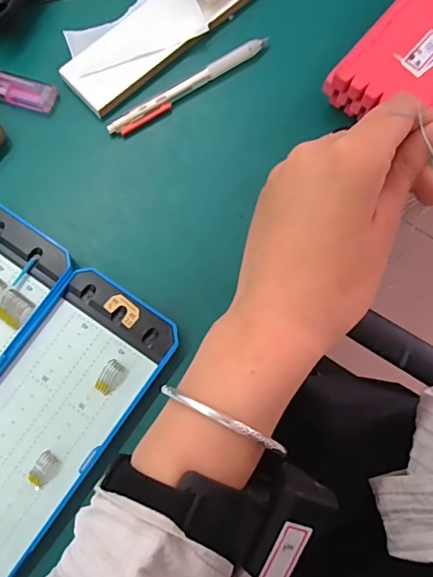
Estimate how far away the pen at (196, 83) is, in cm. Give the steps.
Edges: (110, 133), (266, 38)
Physical span across the view: about 13.7 cm
Apparent span = sqrt((266 - 110)^2 + (133 - 38)^2) = 183 px
Focal length: about 480 px
Distance from the camera = focal length * physical span / apparent span = 480 * 13.7 / 183 = 35.9 cm
